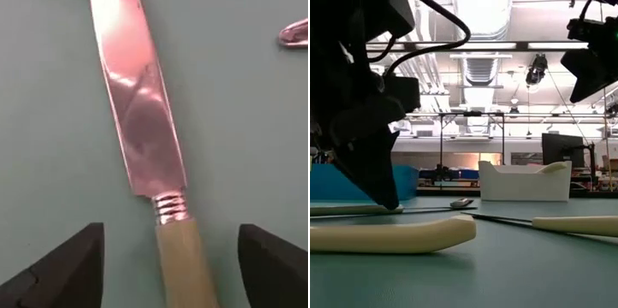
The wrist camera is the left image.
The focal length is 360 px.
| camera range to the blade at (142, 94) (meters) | 0.118 |
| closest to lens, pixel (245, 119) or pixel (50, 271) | pixel (50, 271) |
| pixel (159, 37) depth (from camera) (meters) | 0.125 |
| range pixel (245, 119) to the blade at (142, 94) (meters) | 0.034 |
